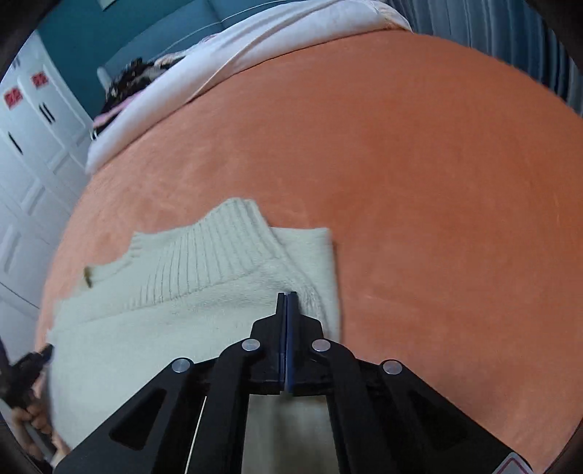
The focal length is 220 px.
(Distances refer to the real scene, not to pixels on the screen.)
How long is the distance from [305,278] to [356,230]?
1.77 inches

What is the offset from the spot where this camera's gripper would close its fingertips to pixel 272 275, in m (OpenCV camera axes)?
(-0.013, -0.019, 0.000)

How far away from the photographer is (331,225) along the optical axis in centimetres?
14.5

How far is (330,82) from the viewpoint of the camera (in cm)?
28.2

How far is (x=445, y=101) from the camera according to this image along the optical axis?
18.2cm

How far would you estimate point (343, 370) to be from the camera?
0.065 m

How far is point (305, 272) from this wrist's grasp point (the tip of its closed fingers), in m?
0.023

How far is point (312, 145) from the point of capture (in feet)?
0.649

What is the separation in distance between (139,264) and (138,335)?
0.248ft

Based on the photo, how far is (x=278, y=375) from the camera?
0.068m

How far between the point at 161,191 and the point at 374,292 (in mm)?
283

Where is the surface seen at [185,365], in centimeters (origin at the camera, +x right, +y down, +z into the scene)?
(-3.8, 4.2, 6.6)

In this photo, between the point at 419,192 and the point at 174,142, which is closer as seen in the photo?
the point at 419,192

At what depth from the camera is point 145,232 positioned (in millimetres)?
223

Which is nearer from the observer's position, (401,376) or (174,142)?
(401,376)

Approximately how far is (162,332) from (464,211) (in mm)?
228

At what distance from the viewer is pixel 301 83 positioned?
12.39 inches

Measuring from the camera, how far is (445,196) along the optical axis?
0.130 metres

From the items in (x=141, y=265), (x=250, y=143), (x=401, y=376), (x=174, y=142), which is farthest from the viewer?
(x=174, y=142)

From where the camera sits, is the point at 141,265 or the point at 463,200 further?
the point at 141,265

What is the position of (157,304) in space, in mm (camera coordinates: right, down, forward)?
(-106, 46, 150)

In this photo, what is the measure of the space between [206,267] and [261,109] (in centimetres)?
25.9

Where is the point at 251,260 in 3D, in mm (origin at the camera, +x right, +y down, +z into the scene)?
(-25, 9, 141)

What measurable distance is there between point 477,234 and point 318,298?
0.364 feet

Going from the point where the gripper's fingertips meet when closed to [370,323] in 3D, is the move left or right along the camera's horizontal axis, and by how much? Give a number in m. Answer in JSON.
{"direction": "right", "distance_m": 0.039}

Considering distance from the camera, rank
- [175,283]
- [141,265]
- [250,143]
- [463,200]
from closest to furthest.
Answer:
[463,200] → [175,283] → [141,265] → [250,143]

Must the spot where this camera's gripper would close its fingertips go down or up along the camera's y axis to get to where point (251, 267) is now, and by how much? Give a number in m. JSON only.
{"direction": "up", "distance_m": 0.023}
